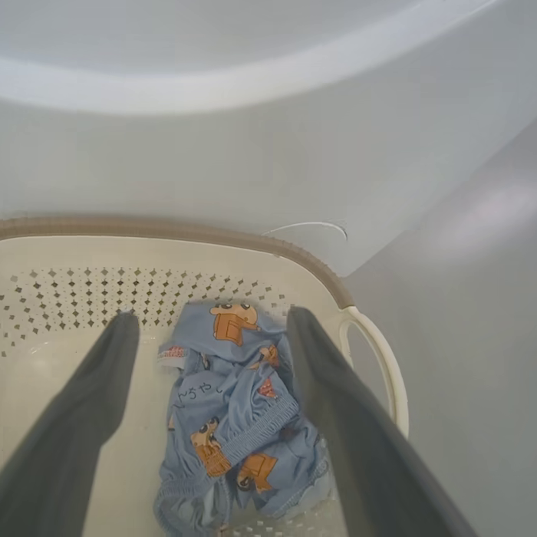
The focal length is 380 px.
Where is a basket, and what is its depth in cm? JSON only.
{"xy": [116, 225], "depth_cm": 26.1}
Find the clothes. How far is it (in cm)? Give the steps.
Location: (239, 414)
Endpoints: (243, 303), (243, 508)
Size in pixels = 508 - 303 = 205 px
True size ≈ 16.3 cm
Distance from the camera = focal length × true size / size in pixels = 380 × 16.3 / 205 = 30.2 cm
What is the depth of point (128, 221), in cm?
26.6
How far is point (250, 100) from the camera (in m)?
0.201
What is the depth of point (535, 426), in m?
0.463
